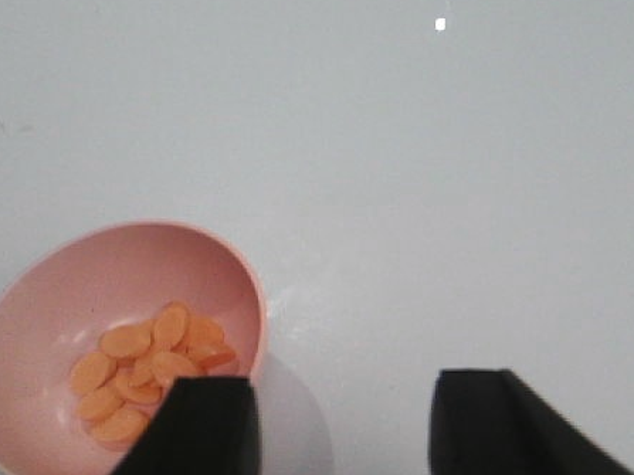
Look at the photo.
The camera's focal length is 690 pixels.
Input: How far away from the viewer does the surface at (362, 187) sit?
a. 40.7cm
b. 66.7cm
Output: a
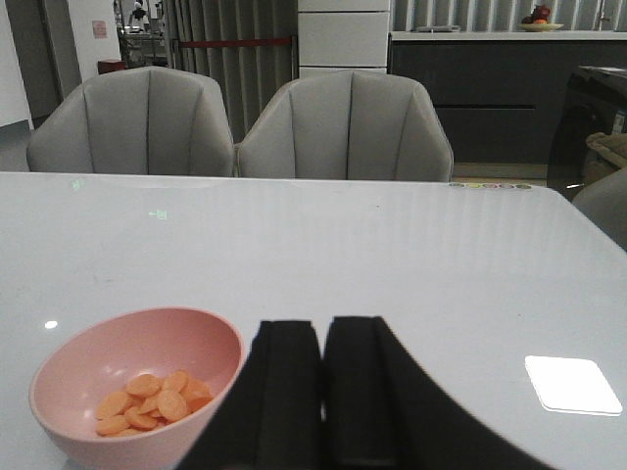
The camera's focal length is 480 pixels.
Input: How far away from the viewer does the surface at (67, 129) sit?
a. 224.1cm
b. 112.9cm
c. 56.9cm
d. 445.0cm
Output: b
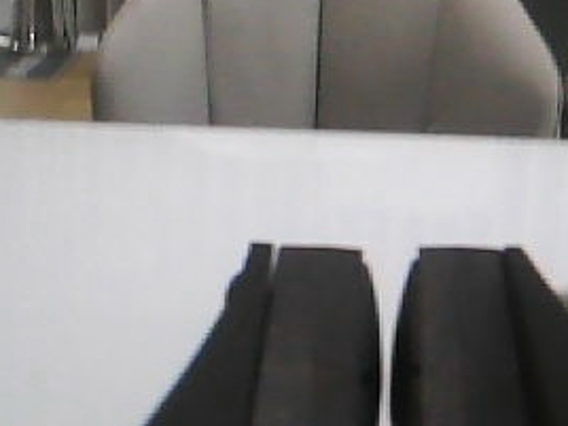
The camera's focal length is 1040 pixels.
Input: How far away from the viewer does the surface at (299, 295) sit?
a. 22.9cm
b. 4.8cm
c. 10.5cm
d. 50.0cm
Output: c
